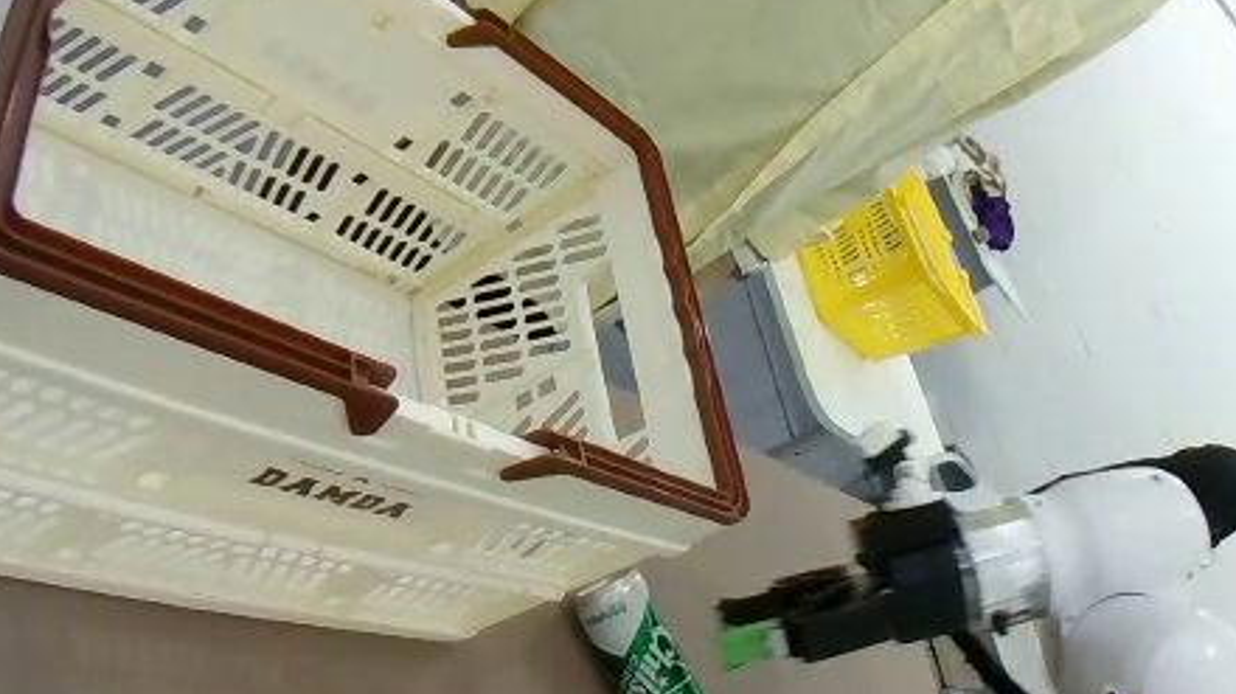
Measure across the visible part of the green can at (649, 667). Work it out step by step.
Real size ≈ 4.9 cm
Edges: (617, 684), (680, 653)
Apparent size = sqrt((680 - 617)^2 + (684 - 653)^2) = 70 px
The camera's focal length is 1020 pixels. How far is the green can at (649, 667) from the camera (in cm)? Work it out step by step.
Depth = focal length * real size / apparent size = 1020 * 4.9 / 70 = 71.4 cm
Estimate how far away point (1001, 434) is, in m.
4.40
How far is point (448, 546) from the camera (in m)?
0.44
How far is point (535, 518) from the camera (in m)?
0.43
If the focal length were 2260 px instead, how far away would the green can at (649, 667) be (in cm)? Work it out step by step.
Depth = focal length * real size / apparent size = 2260 * 4.9 / 70 = 158.2 cm
